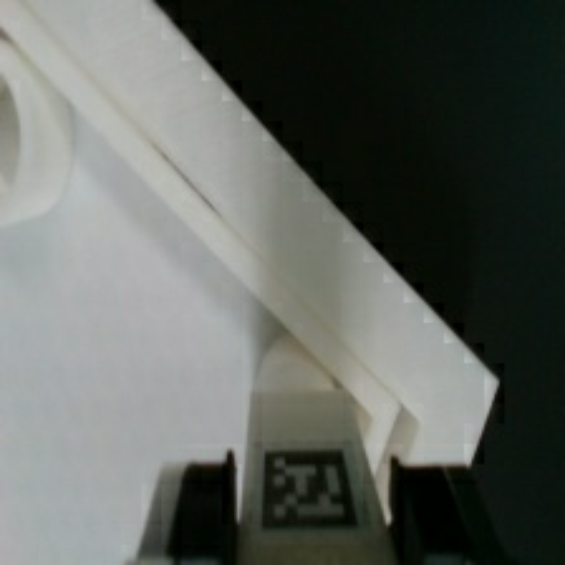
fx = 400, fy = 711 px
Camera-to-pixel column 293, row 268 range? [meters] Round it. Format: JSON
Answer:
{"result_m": 0.13}
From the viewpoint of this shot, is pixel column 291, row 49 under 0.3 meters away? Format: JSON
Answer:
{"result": true}
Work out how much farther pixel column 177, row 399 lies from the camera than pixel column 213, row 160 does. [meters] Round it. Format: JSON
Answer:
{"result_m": 0.03}
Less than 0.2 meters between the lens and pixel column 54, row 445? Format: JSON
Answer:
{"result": true}
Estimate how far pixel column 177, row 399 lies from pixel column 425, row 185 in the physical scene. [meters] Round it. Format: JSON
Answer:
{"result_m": 0.10}
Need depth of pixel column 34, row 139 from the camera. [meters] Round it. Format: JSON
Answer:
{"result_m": 0.13}
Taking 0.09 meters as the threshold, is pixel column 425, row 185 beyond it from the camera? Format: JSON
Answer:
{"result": true}
